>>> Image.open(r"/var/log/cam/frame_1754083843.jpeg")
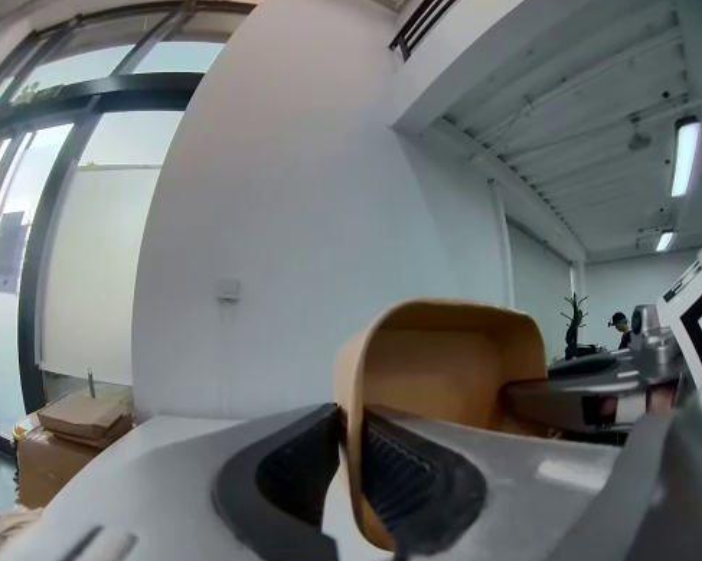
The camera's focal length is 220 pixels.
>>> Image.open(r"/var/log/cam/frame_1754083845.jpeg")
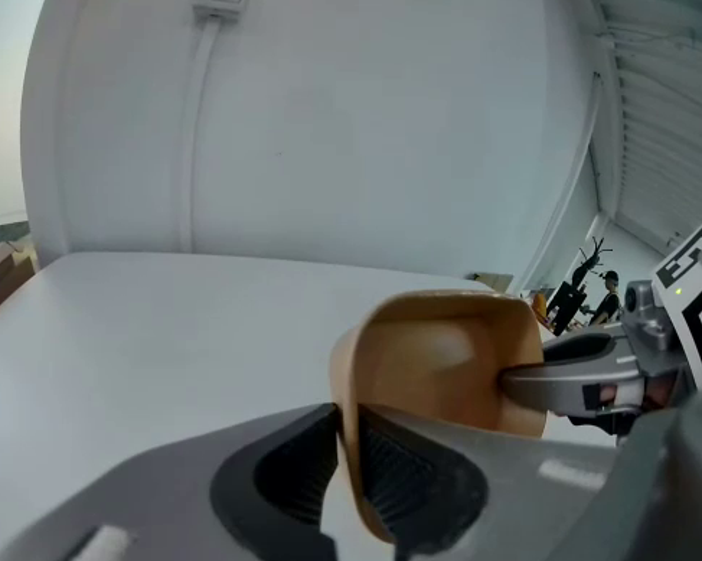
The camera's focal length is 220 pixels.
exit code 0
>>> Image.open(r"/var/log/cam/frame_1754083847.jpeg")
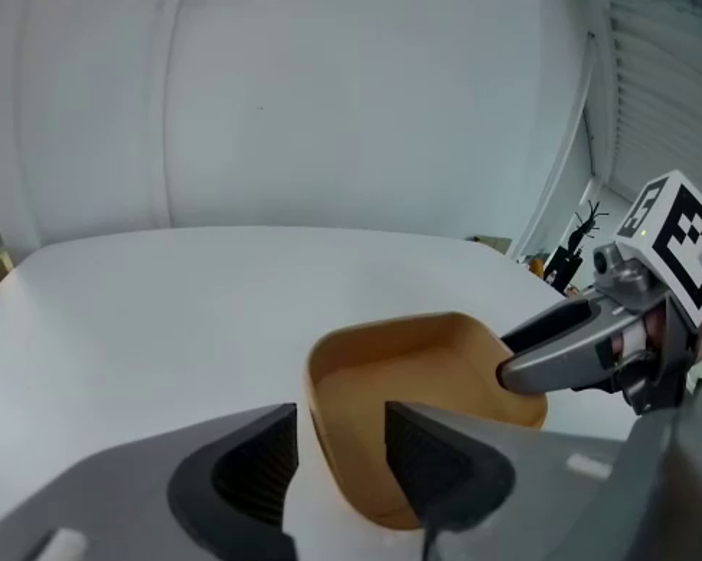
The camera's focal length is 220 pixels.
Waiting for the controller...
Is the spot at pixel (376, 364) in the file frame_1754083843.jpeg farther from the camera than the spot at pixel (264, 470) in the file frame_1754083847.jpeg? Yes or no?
Yes.
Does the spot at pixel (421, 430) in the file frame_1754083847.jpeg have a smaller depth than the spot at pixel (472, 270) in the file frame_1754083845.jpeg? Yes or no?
Yes.
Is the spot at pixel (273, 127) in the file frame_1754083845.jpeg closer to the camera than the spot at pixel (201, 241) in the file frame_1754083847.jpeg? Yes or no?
No.
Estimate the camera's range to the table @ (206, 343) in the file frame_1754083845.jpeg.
8.2 inches.
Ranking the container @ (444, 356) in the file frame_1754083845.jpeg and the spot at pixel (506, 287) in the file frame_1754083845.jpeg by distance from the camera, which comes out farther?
The spot at pixel (506, 287) in the file frame_1754083845.jpeg.
